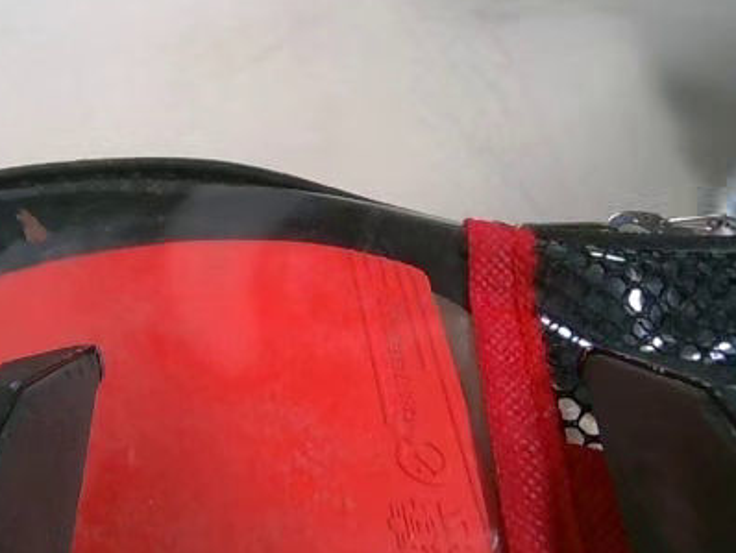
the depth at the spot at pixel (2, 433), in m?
That's 0.067 m.
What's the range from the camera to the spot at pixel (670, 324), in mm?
Roughly 123 mm.
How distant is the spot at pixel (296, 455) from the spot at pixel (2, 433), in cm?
Close to 5.7 cm.
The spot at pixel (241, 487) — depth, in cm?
Close to 11.4 cm.
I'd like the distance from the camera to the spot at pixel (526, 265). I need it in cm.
It's roughly 13.1 cm from the lens.
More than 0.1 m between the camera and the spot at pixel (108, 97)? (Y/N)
Y
